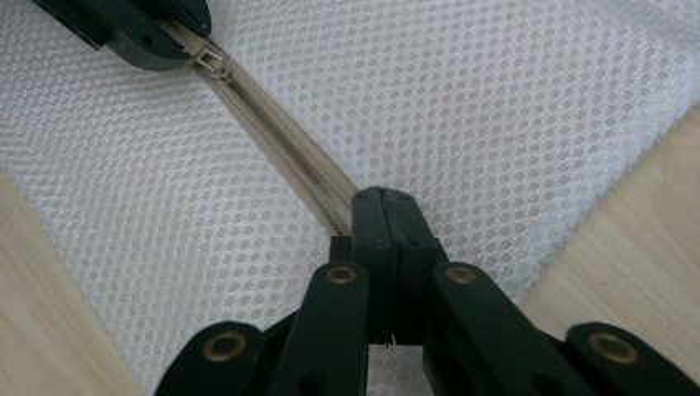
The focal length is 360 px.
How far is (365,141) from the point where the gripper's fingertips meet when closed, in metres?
0.026

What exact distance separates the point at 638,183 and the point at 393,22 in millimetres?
93

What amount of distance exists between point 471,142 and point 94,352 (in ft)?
0.448

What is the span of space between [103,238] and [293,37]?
0.096 metres

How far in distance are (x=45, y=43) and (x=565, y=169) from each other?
19.4cm

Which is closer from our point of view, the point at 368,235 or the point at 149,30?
the point at 368,235

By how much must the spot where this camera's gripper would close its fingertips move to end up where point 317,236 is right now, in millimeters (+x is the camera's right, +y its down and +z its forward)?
(-19, 6, 0)

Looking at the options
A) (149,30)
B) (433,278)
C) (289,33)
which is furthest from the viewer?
(289,33)

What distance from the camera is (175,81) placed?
0.426ft

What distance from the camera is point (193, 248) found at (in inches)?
4.56

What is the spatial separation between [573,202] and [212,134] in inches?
4.61

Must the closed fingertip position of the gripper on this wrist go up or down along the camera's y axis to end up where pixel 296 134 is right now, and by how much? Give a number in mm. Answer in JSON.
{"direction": "up", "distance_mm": 28}

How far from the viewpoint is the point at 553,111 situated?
11.2 centimetres

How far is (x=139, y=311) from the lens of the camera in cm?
11.4

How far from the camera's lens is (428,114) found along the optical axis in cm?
11.7

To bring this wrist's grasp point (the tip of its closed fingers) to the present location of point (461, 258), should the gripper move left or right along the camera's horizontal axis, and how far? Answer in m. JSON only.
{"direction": "right", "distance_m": 0.023}

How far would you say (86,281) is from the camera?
0.387 feet

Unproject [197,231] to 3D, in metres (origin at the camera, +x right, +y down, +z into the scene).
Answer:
(-0.049, 0.011, 0.116)

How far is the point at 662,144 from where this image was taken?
4.30 inches

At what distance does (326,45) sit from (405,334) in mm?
98

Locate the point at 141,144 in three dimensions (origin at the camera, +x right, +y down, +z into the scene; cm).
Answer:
(-7.4, -1.9, 12.7)

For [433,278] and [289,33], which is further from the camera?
[289,33]

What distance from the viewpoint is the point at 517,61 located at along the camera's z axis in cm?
11.7

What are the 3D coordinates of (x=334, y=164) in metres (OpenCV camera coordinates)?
(-0.005, -0.011, 0.116)

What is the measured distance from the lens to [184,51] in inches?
4.33

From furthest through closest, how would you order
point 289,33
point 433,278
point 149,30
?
point 289,33 > point 149,30 > point 433,278

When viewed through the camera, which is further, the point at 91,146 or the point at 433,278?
the point at 91,146
